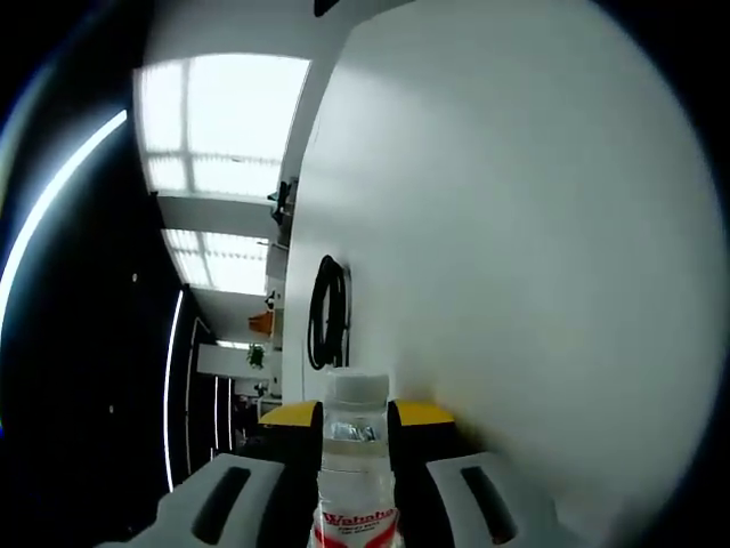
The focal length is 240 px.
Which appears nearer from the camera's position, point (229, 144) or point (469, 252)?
point (469, 252)

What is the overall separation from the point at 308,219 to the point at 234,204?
2.898 meters

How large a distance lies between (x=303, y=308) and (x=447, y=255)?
18.07 inches

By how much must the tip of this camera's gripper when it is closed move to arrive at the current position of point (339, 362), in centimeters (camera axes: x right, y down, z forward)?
(-2.0, 2.5, 11.5)

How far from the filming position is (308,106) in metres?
1.786

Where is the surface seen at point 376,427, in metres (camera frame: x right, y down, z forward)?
(0.008, 0.072, 0.110)

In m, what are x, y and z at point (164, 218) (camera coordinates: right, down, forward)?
(-3.146, -1.122, 2.776)

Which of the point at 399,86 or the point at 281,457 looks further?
the point at 399,86

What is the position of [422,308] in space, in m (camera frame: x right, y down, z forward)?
(0.035, 0.011, 0.134)

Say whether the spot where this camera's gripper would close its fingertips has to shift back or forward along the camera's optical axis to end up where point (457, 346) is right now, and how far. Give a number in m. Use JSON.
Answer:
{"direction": "back", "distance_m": 0.021}

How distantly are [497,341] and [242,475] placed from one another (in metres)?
0.101

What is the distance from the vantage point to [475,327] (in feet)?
0.314

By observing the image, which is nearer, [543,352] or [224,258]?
[543,352]

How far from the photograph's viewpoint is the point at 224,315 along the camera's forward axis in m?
5.207

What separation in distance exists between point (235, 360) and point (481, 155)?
572.3cm

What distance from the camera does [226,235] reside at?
11.348 feet

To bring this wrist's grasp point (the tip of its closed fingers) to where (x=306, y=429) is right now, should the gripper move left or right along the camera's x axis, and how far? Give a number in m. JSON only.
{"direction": "left", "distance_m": 0.019}

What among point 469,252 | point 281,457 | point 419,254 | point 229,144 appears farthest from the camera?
point 229,144

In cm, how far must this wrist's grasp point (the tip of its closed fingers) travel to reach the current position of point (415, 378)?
3.4

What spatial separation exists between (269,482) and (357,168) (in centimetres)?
31.3

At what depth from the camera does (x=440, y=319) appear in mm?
118

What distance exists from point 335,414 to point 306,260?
512mm

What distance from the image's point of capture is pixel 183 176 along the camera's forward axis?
2.280 meters

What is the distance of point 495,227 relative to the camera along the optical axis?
8.9cm

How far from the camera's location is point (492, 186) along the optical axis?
90 millimetres

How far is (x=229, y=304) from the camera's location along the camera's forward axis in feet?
16.260

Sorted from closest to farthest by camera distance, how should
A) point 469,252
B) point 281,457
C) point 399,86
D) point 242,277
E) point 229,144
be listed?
point 281,457 → point 469,252 → point 399,86 → point 229,144 → point 242,277
